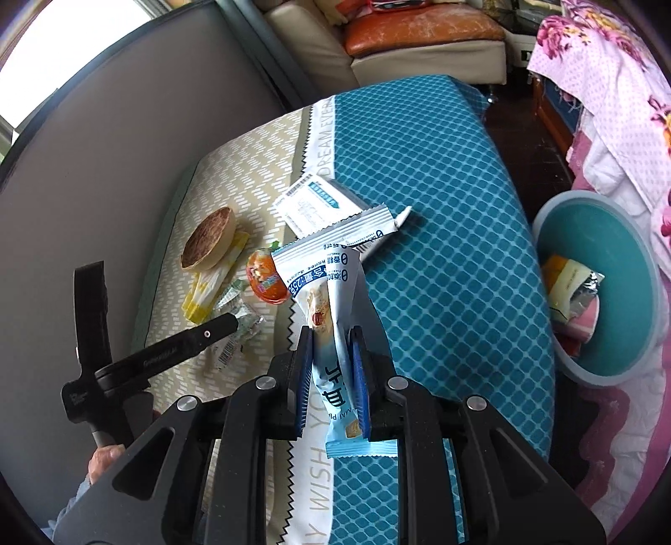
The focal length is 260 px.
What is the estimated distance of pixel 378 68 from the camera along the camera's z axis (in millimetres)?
754

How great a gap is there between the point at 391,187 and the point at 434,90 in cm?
19.6

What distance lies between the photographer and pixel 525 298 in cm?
15.7

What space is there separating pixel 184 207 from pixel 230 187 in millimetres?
134

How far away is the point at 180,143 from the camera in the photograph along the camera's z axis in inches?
21.28

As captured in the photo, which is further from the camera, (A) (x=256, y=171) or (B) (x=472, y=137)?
(A) (x=256, y=171)

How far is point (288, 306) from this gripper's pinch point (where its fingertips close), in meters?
0.122

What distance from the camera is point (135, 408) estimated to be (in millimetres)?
132

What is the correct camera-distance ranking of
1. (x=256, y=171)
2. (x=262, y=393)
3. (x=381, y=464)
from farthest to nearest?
(x=256, y=171) > (x=381, y=464) > (x=262, y=393)

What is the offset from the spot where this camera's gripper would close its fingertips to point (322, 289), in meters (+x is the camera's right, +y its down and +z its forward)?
(-0.005, -0.028, -0.013)

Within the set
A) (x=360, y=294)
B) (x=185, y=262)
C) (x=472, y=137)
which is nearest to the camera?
(x=360, y=294)

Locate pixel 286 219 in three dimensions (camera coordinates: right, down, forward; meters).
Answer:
(-0.047, -0.054, 0.262)

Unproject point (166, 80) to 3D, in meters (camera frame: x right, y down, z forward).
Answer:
(-0.450, -0.520, 0.451)

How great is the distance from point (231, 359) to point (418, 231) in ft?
0.742

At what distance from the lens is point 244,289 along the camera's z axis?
0.278 metres

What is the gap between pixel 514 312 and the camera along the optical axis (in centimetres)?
15.8

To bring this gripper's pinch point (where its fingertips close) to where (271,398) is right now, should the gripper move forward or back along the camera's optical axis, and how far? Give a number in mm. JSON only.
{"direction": "back", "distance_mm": 57}

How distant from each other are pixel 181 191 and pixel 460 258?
537mm

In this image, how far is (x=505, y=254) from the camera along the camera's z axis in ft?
0.577

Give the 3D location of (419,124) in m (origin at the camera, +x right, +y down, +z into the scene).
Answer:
(0.107, -0.178, 0.265)

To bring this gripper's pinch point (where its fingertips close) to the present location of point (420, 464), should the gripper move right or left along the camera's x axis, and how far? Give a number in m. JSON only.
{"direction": "right", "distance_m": 0.019}

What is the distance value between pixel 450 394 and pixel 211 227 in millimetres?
348

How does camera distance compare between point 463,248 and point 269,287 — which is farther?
point 269,287

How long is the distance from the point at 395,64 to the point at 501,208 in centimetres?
90.2

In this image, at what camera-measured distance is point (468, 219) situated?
7.91 inches

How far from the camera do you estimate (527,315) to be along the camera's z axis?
5.98 inches

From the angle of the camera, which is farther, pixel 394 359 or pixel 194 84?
pixel 194 84
